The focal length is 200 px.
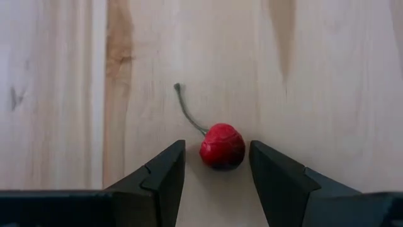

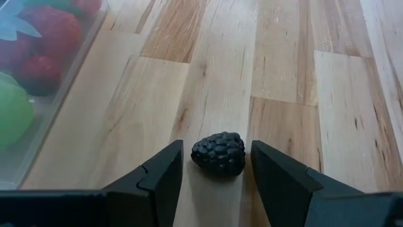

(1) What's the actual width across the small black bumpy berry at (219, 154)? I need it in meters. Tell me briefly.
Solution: Probably around 0.028 m.
